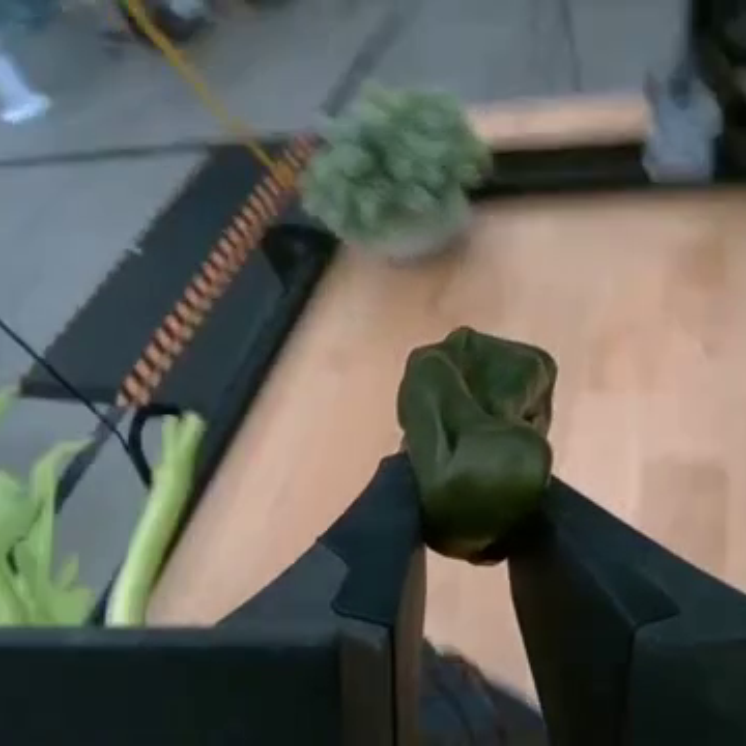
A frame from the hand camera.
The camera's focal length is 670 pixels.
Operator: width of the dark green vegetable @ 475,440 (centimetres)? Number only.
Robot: 2.1
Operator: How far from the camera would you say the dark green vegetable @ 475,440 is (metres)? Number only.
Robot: 0.090
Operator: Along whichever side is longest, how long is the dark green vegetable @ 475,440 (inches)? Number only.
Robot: 1.4
